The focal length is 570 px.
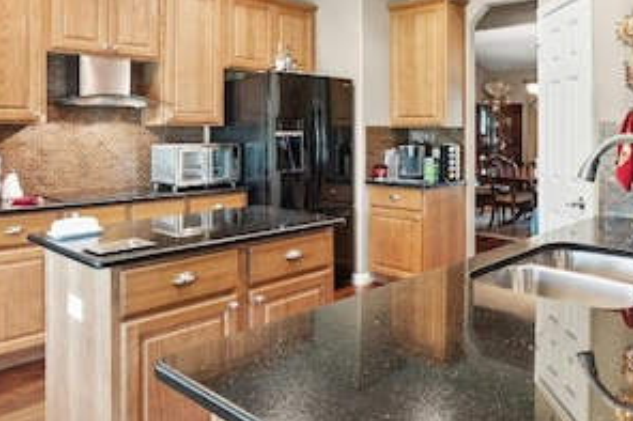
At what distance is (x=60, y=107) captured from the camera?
3.90 metres

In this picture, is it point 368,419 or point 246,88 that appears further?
point 246,88

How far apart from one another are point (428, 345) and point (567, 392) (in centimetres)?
27

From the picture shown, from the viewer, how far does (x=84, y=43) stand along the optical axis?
3625 millimetres

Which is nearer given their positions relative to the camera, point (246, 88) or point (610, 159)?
point (610, 159)

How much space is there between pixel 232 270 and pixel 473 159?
317 centimetres

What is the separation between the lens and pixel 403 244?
4.70 metres

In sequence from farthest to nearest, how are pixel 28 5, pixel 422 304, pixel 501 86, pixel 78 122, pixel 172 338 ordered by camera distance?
pixel 501 86, pixel 78 122, pixel 28 5, pixel 172 338, pixel 422 304

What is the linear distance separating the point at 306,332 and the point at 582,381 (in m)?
0.50

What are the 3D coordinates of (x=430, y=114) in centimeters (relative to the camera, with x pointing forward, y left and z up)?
(468, -98, 83)

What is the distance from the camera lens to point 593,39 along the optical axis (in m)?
2.67

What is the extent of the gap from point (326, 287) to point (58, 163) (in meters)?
2.24

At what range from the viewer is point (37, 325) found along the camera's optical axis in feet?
11.0

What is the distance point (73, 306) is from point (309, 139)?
2567 millimetres

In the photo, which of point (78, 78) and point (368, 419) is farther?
point (78, 78)

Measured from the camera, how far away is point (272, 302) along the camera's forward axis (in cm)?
248

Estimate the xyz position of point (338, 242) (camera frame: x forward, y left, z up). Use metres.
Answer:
(4.81, -0.21, -0.23)

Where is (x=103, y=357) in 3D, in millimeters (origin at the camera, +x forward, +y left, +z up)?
(2039, 694, -468)

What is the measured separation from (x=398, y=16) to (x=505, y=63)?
513 cm

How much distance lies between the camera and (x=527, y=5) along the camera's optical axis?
18.4ft

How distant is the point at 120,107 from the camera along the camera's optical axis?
418 cm

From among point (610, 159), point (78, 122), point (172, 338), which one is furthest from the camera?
point (78, 122)

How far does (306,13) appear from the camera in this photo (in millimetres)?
4897
